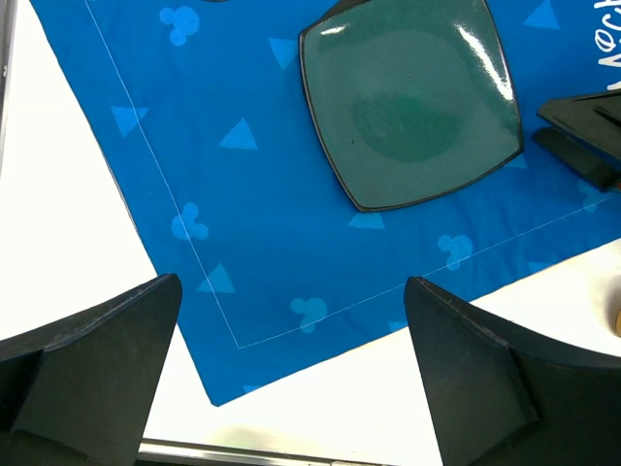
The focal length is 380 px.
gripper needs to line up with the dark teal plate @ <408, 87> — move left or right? right
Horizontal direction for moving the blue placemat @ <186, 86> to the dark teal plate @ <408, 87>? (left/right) right
